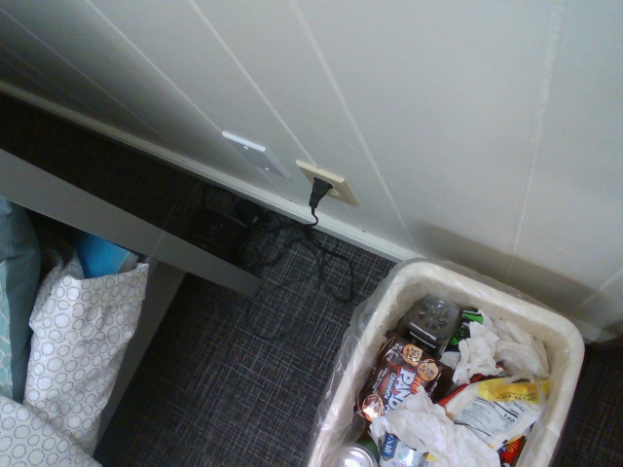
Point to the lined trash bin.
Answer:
(360, 321)

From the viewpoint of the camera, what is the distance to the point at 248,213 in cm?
110.6

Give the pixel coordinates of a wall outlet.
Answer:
(343, 193)
